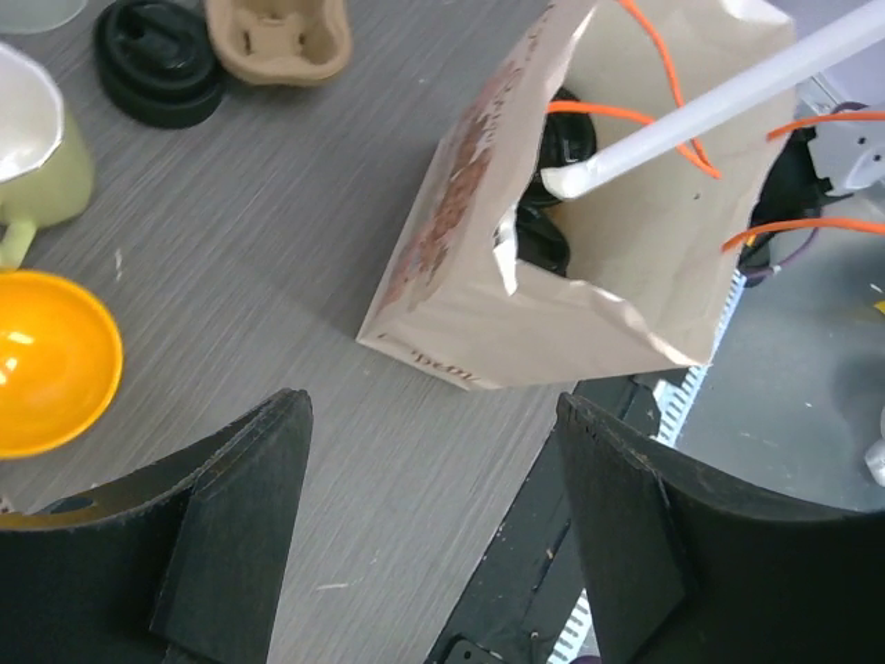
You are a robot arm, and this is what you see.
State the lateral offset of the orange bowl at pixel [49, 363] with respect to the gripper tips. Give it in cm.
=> Left by 25.7 cm
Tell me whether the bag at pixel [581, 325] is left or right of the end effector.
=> Right
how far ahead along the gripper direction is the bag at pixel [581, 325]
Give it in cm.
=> 8.9 cm
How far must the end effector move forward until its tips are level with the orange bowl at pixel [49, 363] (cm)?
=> 13.4 cm
